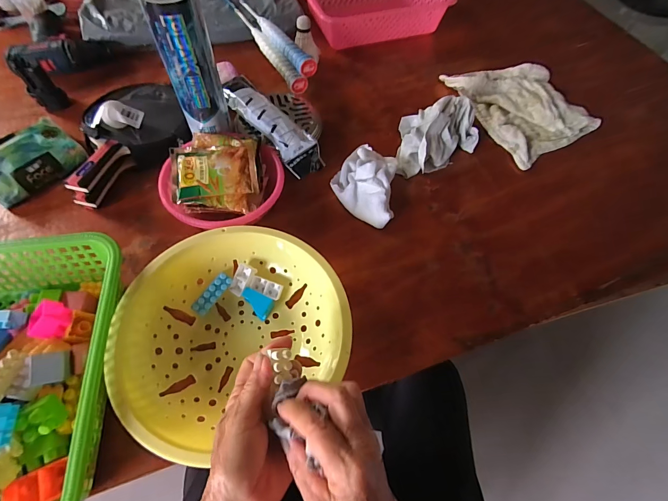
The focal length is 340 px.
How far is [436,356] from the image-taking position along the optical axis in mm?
423

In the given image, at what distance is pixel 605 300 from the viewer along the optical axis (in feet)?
1.566

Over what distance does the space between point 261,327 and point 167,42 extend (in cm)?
36.8

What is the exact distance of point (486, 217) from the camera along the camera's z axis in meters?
0.533

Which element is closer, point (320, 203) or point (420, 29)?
point (320, 203)

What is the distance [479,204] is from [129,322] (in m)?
0.514

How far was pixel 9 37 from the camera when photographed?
710 mm

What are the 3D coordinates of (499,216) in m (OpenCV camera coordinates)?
(0.261, -0.054, 0.535)

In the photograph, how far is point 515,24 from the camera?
83.2cm

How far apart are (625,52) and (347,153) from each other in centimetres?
66.1

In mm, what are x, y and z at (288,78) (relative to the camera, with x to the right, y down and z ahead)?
(-78, -298, 586)

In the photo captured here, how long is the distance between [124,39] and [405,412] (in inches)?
33.33

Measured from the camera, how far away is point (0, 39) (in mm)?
701

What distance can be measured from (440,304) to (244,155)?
13.51 inches

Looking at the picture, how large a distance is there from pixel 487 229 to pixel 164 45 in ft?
1.656

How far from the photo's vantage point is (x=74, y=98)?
627 millimetres

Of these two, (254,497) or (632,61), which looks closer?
(254,497)

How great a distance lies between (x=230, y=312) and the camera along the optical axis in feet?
1.444

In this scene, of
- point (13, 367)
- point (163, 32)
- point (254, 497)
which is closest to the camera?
point (254, 497)

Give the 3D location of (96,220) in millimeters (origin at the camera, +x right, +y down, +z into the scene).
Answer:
(-348, -44, 496)

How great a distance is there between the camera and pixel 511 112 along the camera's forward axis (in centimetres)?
64.3

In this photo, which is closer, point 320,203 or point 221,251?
point 221,251

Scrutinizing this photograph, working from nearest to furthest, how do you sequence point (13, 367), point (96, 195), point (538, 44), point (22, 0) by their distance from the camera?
point (13, 367)
point (96, 195)
point (22, 0)
point (538, 44)
